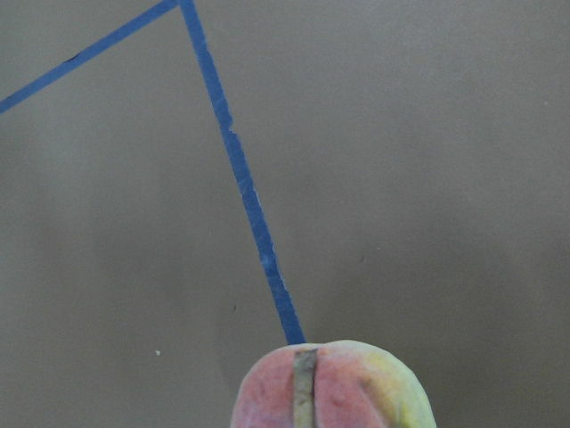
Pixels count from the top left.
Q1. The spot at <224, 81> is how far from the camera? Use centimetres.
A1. around 25.7 centimetres

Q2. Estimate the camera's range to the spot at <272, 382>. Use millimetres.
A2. around 160 millimetres

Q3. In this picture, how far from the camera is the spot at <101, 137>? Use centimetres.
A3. around 28.2 centimetres

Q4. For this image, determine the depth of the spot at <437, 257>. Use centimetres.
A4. around 20.5 centimetres

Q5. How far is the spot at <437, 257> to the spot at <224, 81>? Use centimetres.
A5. around 16.3 centimetres

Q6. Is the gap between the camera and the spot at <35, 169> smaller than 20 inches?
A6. yes

